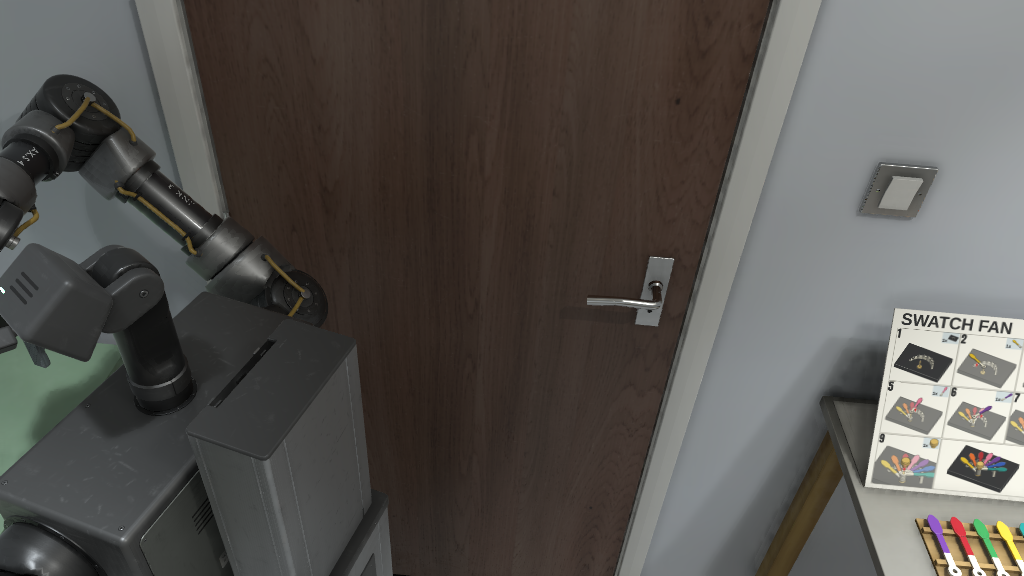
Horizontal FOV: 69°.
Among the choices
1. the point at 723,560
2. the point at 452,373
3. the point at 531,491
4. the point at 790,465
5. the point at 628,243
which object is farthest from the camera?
the point at 723,560

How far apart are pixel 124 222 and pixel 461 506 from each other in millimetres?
929

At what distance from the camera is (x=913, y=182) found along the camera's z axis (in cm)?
108.6

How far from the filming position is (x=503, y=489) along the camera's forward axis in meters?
1.652

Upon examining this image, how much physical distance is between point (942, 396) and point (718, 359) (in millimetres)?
357

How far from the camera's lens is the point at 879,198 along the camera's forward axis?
111.8 centimetres

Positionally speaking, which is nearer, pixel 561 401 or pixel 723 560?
pixel 561 401

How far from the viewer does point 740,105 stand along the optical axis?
105.2 centimetres

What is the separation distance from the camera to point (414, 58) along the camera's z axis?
3.418 ft

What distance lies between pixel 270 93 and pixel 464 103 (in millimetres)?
286

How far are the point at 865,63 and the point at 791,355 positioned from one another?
1.783ft

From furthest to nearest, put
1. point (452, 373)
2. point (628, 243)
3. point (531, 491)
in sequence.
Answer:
point (531, 491)
point (452, 373)
point (628, 243)

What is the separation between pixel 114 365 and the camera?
1.343 m

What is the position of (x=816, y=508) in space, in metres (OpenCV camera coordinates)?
(0.618, 0.447, 1.510)

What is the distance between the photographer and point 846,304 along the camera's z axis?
1.259 m

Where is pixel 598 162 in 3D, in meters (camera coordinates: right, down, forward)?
(0.131, -0.190, 1.124)

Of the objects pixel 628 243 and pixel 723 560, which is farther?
pixel 723 560

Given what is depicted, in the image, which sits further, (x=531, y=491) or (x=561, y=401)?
(x=531, y=491)

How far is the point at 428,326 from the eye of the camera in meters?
1.359

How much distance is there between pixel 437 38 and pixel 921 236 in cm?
80.1

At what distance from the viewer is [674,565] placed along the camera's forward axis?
70.55 inches

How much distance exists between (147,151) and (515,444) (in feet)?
2.940

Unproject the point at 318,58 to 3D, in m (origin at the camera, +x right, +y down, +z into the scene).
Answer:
(-0.273, -0.324, 1.051)
